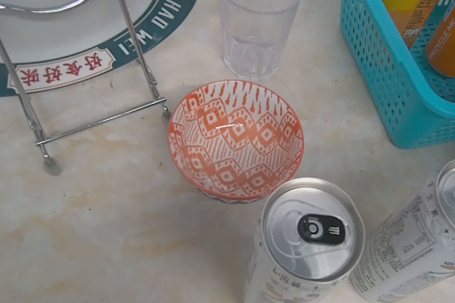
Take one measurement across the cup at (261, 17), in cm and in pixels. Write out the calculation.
True size ≈ 7.0 cm
Endpoints: (220, 17), (294, 17)
Size in pixels = 294 − 220 = 74 px
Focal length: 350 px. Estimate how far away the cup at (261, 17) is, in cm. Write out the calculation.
Depth = focal length × true size / size in pixels = 350 × 7.0 / 74 = 33.1 cm
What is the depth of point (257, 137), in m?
0.341
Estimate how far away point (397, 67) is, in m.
0.307
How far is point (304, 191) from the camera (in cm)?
18.2
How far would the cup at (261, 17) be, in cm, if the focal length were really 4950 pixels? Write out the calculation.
Depth = focal length × true size / size in pixels = 4950 × 7.0 / 74 = 468.2 cm
